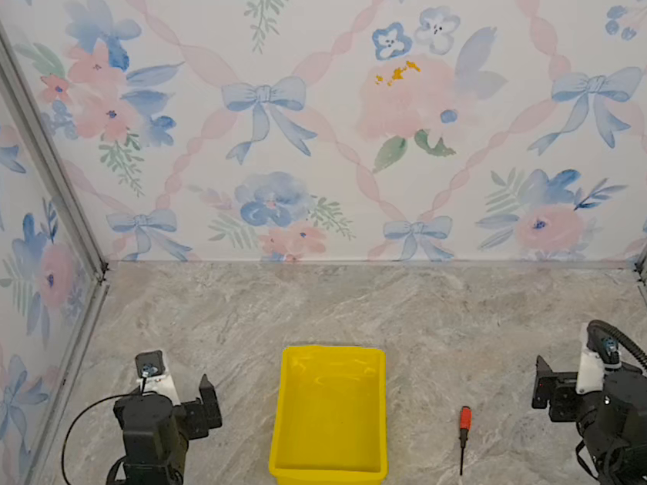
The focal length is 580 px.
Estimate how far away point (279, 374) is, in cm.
96.8
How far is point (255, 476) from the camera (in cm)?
93.3
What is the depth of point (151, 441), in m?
0.644
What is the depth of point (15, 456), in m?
0.966
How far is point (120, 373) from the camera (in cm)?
105.8
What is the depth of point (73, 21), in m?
0.873
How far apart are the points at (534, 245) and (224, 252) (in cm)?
66.7
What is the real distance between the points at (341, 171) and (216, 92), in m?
0.263
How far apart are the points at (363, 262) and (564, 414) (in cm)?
59.1
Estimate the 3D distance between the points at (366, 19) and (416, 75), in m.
0.120
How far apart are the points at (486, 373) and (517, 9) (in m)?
0.597
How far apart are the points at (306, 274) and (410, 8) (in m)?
0.537
